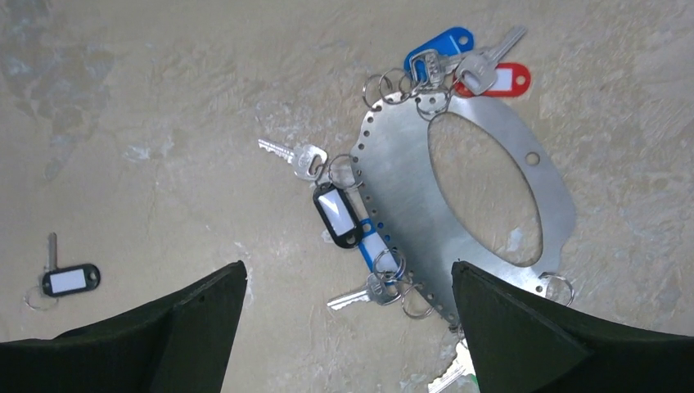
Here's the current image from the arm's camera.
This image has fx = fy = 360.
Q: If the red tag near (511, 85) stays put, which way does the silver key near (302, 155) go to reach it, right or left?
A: right
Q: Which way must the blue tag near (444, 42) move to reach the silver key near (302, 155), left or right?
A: left
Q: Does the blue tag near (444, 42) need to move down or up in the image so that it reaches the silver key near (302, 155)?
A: down
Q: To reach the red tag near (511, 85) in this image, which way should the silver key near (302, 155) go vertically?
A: up
